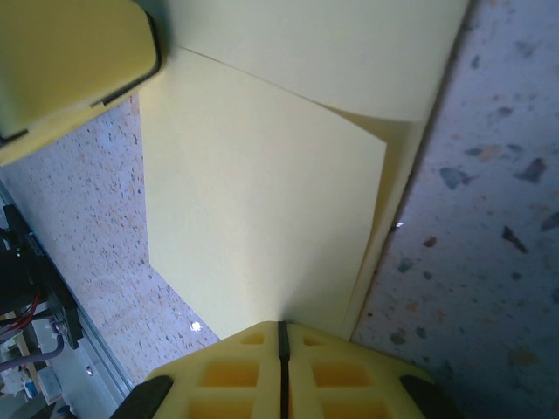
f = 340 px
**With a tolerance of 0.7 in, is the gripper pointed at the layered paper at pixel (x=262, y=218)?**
no

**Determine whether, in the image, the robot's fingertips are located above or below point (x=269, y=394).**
above

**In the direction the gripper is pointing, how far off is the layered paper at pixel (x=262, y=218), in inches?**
roughly 0.4 in

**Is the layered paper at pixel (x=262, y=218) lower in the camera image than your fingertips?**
no

